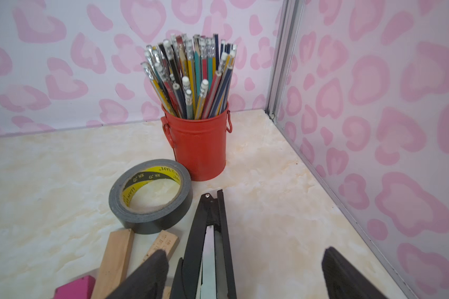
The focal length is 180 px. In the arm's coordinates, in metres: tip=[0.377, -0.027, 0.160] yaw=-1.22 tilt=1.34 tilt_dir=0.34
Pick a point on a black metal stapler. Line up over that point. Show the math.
Black metal stapler: at (202, 231)
Where the gripper would land: below the picture
Gap right in the picture ≈ -0.046 m
Gap up in the picture ≈ 0.074 m
Picture right, in the arm's axes = (cos(yaw), sin(yaw)) = (cos(-1.22), sin(-1.22)) = (0.344, -0.939)
Picture up, in the arm's axes = (-sin(yaw), cos(yaw)) = (0.939, 0.344)
Move = gap right × picture right + gap up × picture up = -0.046 × (0.344, -0.939) + 0.074 × (0.939, 0.344) = (0.054, 0.069) m
New position = tip + move = (0.377, -0.027) + (0.054, 0.069) = (0.431, 0.042) m
Distance to move = √(0.054² + 0.069²) = 0.088 m
Lined up already (within 0.02 m)? 0.088 ≥ 0.02, so no
